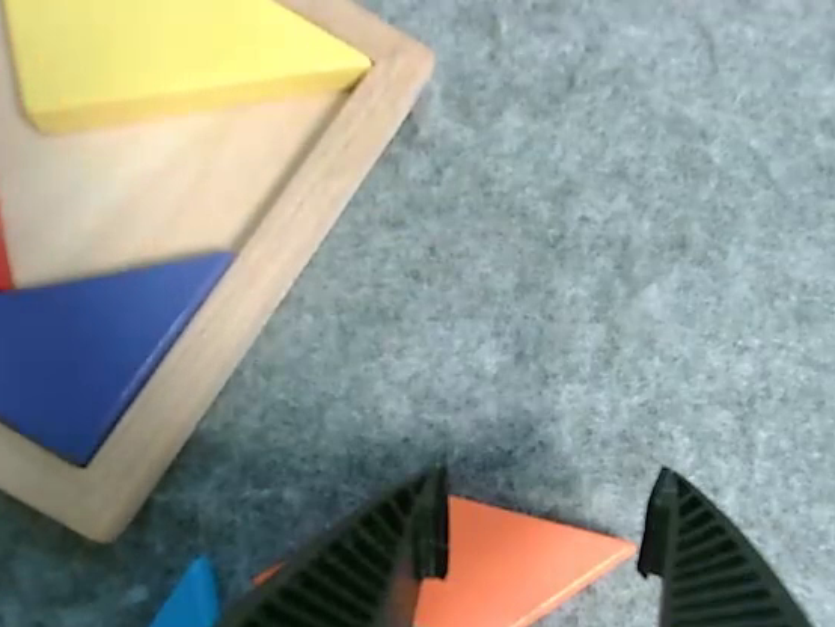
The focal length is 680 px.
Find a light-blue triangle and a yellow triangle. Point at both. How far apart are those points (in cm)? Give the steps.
Light-blue triangle: at (187, 614), depth ≈ 12.2 cm
Yellow triangle: at (97, 61), depth ≈ 14.0 cm
Offset in the image plane ≈ 11.0 cm
Depth offset = 14.0 - 12.2 = 1.8 cm
Straight-line distance = √(offset in the image plane² + depth offset²) = √(11.0² + 1.8²) = 11.1 cm
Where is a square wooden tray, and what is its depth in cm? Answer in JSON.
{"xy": [285, 165], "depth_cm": 14.7}
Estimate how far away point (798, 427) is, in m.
0.162
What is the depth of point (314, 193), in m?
0.144
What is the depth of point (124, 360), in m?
0.129
